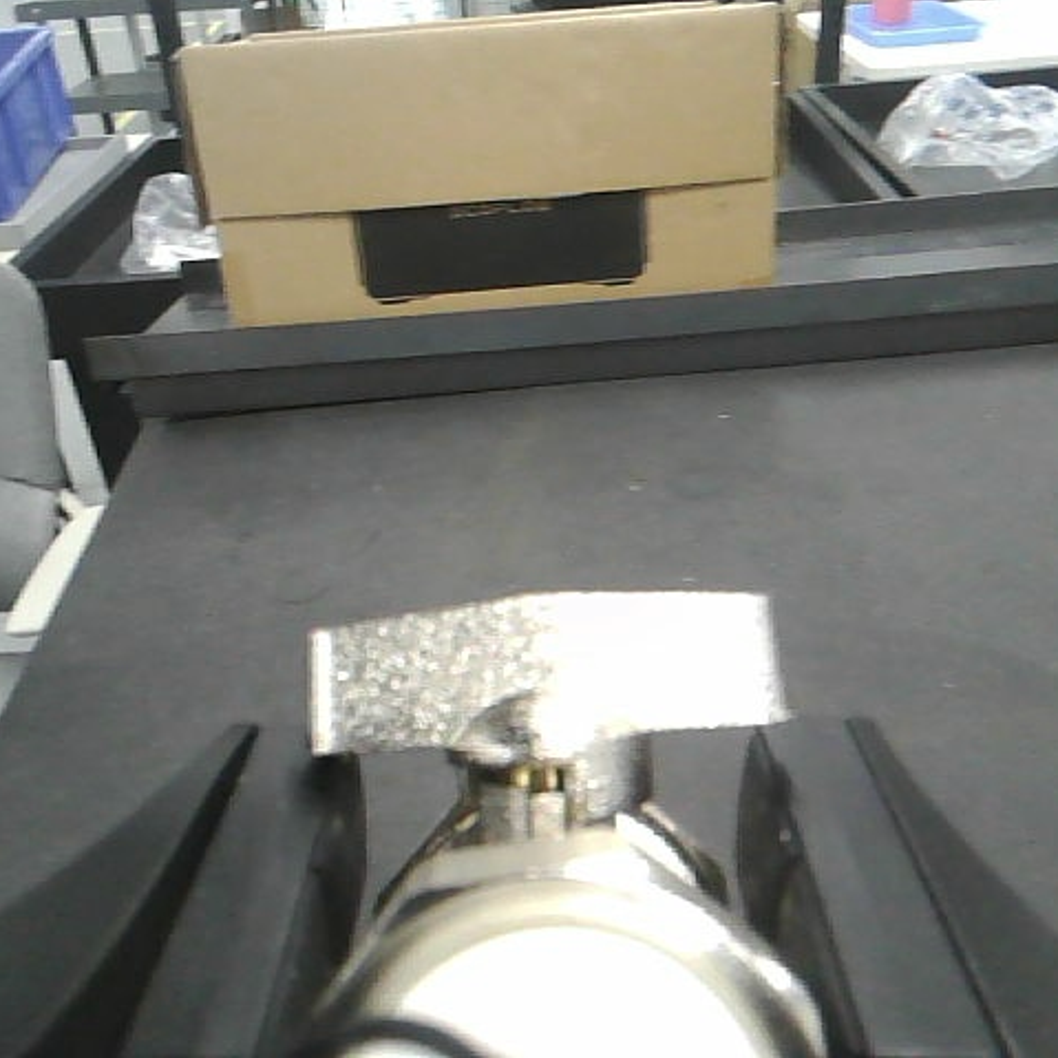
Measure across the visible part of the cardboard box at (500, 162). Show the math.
True span ≈ 47.1 cm
Edges: (197, 186), (780, 140)
Span in pixels = √((780 − 197)² + (186 − 140)²) = 585 px
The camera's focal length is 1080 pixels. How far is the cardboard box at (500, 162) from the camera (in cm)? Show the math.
Distance = focal length × true span / span in pixels = 1080 × 47.1 / 585 = 87.0 cm
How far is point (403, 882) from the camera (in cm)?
8.7
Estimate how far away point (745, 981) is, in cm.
7.5
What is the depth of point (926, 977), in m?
0.07
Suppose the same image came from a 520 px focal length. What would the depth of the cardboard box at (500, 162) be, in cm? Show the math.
Distance = focal length × true span / span in pixels = 520 × 47.1 / 585 = 41.9 cm
